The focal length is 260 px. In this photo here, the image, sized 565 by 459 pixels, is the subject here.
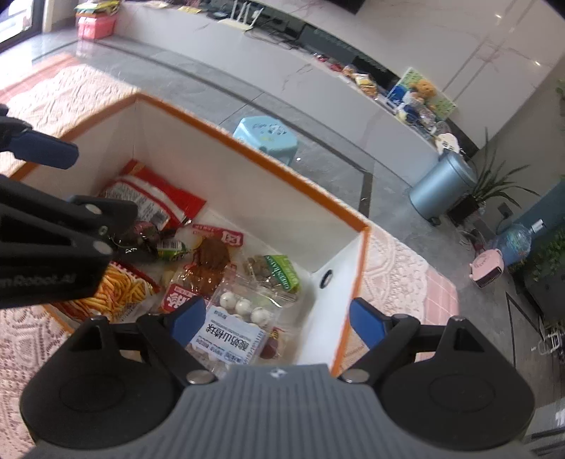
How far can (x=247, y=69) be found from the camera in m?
1.362

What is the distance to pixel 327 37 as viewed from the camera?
4.301ft

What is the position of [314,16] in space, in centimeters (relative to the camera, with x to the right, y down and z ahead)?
(20.5, -137.3, 118.6)

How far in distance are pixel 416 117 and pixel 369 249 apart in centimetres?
136.2

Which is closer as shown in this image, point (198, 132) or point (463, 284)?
point (198, 132)

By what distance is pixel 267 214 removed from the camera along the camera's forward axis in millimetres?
289

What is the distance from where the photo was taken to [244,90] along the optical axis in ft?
4.497

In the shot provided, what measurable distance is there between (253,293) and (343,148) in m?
1.372

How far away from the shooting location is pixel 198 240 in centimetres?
28.5

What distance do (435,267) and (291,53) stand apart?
4.648ft

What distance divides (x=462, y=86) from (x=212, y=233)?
1760mm

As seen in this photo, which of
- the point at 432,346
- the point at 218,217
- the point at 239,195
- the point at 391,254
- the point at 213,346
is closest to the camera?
the point at 432,346

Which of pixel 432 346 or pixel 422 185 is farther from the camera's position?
pixel 422 185

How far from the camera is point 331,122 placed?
1459mm

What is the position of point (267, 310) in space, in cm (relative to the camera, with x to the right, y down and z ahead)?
(-1.2, 6.4, 23.2)

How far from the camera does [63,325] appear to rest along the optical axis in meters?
0.109

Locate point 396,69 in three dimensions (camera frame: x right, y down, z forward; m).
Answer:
(0.719, -1.050, 1.278)

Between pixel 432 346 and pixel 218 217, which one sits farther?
pixel 218 217

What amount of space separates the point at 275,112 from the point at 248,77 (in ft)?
1.117

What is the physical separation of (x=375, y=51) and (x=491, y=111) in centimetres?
85.6

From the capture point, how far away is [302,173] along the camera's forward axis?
3.776ft

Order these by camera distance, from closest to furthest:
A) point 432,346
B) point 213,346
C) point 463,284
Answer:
point 432,346, point 213,346, point 463,284

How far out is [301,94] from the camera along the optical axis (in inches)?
54.79
